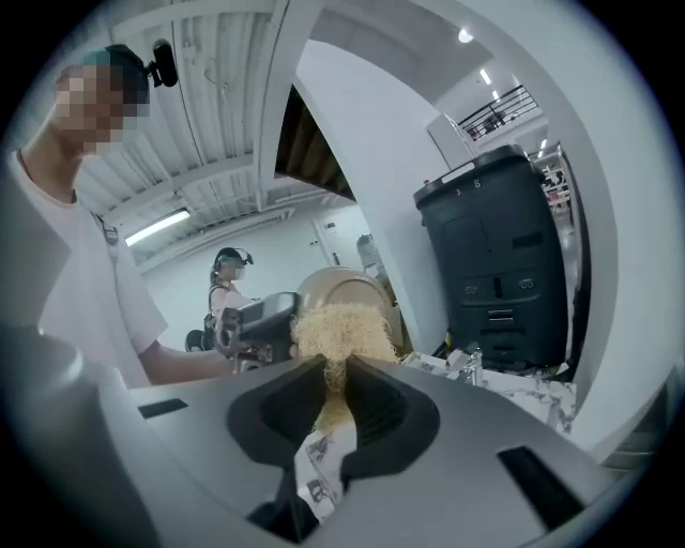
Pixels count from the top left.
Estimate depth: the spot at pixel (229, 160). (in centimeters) 146.4 centimeters.
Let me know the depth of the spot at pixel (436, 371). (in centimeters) 37.5 centimeters.
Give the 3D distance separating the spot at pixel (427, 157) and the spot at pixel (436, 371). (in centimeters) 158.8 centimeters.
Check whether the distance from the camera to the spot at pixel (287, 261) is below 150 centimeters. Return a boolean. False
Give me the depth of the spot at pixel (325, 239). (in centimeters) 369.8 centimeters.
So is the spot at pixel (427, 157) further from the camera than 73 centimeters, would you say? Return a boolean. True
